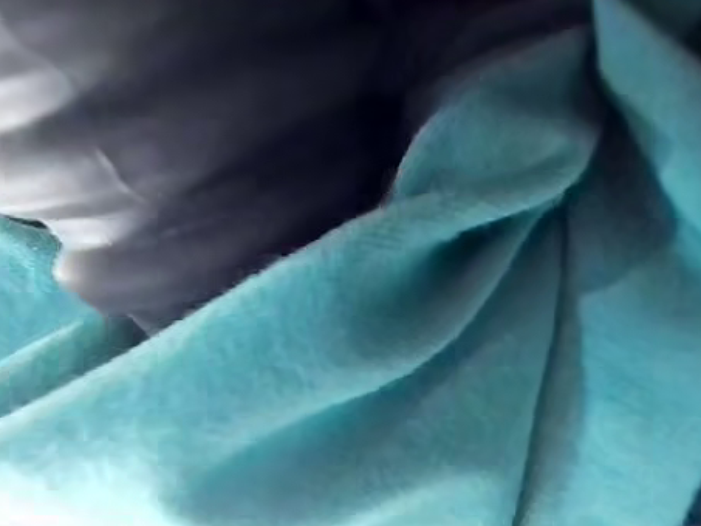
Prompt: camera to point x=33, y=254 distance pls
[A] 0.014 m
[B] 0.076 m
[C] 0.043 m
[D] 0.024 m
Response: B

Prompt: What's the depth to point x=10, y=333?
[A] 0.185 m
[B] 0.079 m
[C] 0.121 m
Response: B

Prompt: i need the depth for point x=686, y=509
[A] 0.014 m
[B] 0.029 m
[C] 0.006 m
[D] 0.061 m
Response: D

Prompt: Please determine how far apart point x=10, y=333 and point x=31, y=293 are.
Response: 0.009 m.

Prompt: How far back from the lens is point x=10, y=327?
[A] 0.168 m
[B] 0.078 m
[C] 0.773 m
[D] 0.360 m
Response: B

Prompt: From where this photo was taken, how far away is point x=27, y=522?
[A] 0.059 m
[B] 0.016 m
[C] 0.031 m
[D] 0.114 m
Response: A

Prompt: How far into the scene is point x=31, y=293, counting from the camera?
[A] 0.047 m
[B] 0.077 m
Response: B

